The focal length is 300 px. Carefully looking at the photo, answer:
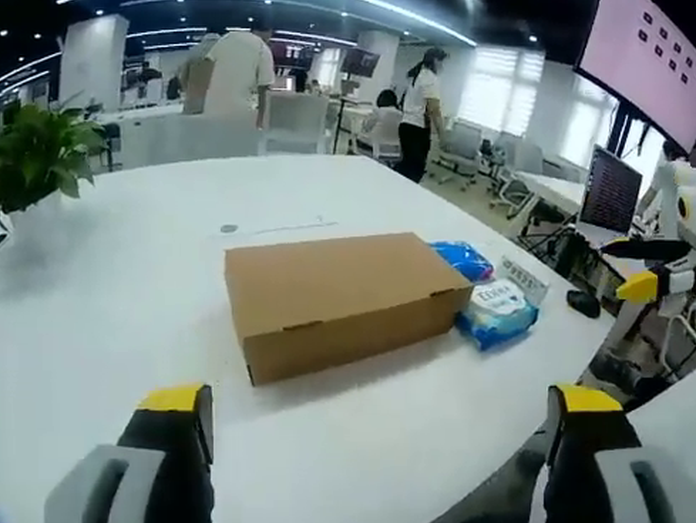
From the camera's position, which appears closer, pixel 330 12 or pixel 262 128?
pixel 262 128

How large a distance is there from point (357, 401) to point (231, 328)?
0.193 m

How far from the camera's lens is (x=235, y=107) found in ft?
5.708

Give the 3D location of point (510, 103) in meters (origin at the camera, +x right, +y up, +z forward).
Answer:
(2.769, 2.770, 4.126)

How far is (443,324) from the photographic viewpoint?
16.04 inches

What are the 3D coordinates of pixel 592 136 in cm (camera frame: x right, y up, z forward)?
(368.0, 192.5, 311.8)

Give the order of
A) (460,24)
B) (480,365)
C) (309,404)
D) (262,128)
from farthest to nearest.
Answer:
(460,24) > (262,128) > (480,365) > (309,404)

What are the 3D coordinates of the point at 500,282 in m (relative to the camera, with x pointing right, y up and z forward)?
(0.257, -0.037, 0.460)

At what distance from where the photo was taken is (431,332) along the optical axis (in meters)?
0.409

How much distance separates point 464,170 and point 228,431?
4.667 meters

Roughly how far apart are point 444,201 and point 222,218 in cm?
69.8

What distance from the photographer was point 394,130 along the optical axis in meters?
3.052

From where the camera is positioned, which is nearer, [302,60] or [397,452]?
[397,452]

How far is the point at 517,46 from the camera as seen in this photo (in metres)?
3.694

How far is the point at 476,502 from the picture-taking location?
8.71 inches

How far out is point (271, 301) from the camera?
1.007 ft

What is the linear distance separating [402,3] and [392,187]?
4.857m

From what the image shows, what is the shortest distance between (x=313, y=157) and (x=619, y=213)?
1.171m

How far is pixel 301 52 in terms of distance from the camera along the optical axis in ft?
9.730

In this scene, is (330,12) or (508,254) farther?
(330,12)

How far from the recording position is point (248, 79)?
165.9 centimetres

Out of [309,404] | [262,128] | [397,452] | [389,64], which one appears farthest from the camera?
[389,64]

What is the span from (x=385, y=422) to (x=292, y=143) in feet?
7.146
